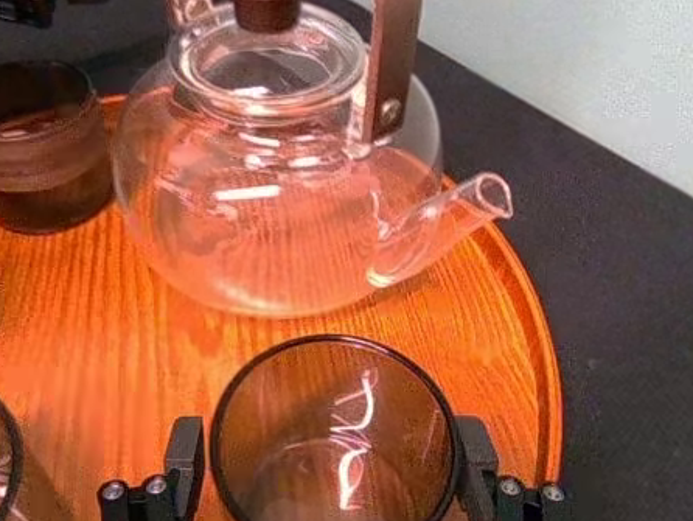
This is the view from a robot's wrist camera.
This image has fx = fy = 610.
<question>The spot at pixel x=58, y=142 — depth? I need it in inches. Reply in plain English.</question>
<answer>The depth at the spot at pixel x=58, y=142 is 10.3 in.</answer>
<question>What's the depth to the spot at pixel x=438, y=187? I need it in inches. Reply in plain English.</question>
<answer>The image puts the spot at pixel x=438, y=187 at a depth of 10.2 in.</answer>
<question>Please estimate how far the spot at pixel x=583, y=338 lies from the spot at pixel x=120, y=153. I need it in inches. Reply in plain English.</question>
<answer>Going straight from the spot at pixel x=583, y=338 to the spot at pixel x=120, y=153 covers 8.4 in.</answer>
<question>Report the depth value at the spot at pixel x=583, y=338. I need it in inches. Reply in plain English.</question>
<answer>Relative to the camera, the spot at pixel x=583, y=338 sits at a depth of 10.6 in.</answer>
